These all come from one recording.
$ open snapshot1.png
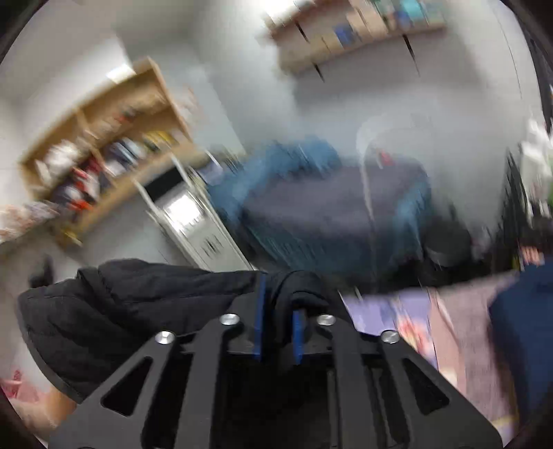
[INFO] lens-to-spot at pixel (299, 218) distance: 1063 mm
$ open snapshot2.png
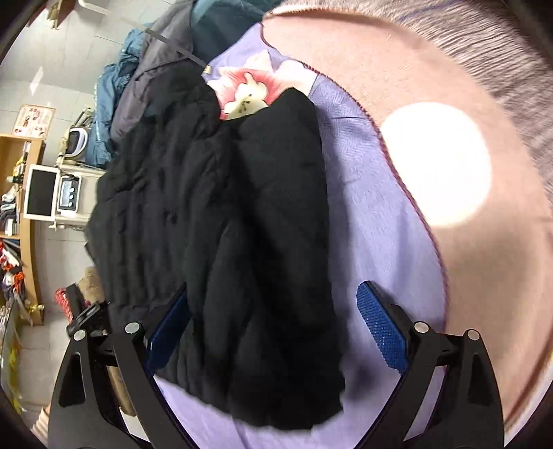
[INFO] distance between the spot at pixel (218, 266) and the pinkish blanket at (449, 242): 121 mm
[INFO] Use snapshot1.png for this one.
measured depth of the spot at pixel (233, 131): 2520 mm
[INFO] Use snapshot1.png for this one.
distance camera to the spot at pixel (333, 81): 1166 mm
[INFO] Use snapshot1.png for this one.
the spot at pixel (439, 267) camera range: 793 mm
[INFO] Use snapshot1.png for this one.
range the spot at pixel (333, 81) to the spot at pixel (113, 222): 2083 mm
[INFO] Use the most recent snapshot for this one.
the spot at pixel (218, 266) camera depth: 91 mm
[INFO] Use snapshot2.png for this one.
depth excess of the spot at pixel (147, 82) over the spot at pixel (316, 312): 373 mm
